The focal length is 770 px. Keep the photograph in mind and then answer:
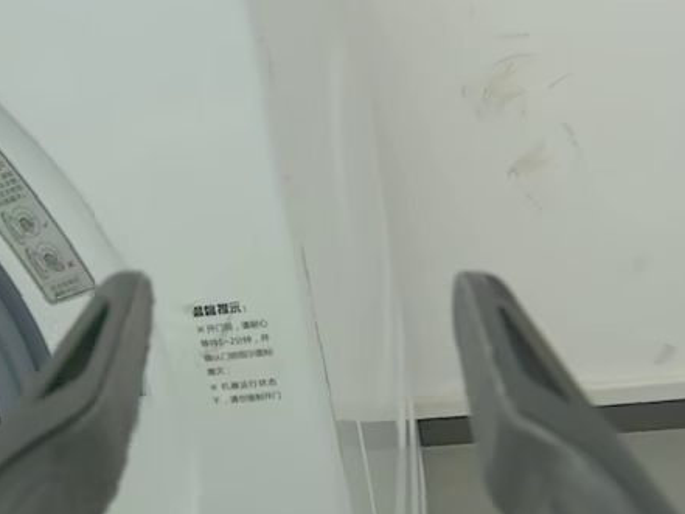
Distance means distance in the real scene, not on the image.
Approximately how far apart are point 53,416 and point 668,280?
0.96m

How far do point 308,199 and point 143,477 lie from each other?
16.5 centimetres

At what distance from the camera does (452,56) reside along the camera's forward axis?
0.87 meters

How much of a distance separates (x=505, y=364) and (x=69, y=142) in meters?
0.23

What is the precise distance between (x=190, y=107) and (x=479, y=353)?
204 mm

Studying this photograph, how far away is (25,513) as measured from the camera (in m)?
0.07

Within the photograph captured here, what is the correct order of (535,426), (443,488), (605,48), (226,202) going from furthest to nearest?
1. (443,488)
2. (605,48)
3. (226,202)
4. (535,426)

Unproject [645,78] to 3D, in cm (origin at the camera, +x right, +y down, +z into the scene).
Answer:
(33.2, -19.8, 86.2)

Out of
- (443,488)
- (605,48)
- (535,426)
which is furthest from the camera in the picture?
(443,488)

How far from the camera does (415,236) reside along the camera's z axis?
3.141 ft

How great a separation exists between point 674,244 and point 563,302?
0.472 feet

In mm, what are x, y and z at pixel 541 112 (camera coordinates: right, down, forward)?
(225, -166, 888)

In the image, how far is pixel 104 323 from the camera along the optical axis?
0.10m

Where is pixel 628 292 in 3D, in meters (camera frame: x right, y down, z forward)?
(0.347, 0.042, 0.956)

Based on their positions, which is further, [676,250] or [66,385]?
[676,250]

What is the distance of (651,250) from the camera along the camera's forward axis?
0.93 meters

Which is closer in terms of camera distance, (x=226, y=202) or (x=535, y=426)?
(x=535, y=426)

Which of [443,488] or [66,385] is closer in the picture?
[66,385]

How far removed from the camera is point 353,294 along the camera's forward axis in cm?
44.5

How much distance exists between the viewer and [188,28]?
266 mm

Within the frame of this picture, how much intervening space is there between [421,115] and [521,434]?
0.84 metres

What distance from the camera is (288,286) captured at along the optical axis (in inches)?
11.90

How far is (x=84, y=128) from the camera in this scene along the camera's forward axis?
28.2 centimetres
